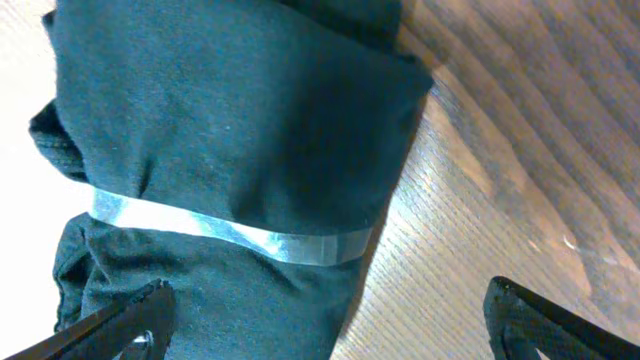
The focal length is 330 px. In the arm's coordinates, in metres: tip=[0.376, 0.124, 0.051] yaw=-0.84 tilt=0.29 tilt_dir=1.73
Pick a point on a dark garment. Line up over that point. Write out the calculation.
Dark garment: at (230, 114)
Going straight down, the gripper lands at: (342, 239)
Offset right in the picture ≈ -0.039 m
Offset up in the picture ≈ 0.049 m
Picture right, in the arm's axes = (cos(yaw), sin(yaw)) = (cos(-0.84), sin(-0.84)) = (0.667, -0.745)
Picture up, in the arm's axes = (-sin(yaw), cos(yaw)) = (0.745, 0.667)
Move = offset right * picture right + offset up * picture up = -0.039 * (0.667, -0.745) + 0.049 * (0.745, 0.667) = (0.010, 0.062) m
Goal = tip + move = (0.376, 0.124) + (0.010, 0.062) = (0.386, 0.186) m
Length of the move = sqrt(0.010^2 + 0.062^2) = 0.063 m
Lined up to begin with (within 0.02 m)? 0.063 >= 0.02, so no
